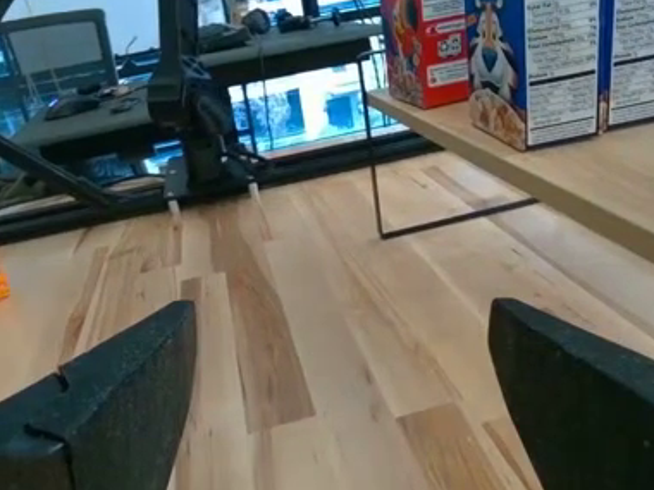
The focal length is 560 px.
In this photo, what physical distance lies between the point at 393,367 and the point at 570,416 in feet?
1.008

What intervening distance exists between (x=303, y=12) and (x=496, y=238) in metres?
1.211

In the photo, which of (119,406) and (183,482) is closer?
(119,406)

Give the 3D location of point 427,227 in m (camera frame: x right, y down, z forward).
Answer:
(0.101, -0.018, 0.571)

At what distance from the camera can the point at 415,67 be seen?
1.313 ft

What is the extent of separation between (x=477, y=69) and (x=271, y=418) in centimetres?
24.5

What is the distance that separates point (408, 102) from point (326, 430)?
0.246 metres

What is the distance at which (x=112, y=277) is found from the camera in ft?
1.874

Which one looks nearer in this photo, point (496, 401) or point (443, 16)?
point (496, 401)

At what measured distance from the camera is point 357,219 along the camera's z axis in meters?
0.622

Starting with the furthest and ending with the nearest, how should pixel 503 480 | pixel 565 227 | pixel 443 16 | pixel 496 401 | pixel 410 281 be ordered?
pixel 565 227
pixel 410 281
pixel 443 16
pixel 496 401
pixel 503 480

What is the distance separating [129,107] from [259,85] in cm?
28.2

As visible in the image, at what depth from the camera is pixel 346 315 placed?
1.470 feet

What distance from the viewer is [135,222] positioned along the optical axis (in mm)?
714

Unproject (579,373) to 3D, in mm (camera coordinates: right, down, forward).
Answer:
(34, 18, 79)

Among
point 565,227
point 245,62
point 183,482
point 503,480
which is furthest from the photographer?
point 245,62

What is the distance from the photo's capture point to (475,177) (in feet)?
2.223

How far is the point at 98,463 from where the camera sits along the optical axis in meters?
0.066

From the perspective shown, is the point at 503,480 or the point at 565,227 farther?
the point at 565,227

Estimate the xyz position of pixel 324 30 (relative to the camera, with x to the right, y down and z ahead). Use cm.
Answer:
(-0.6, -49.3, 126.1)

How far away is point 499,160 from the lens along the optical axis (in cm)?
29.1

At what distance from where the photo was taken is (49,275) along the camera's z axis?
0.599 metres

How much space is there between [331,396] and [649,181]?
22.1 cm
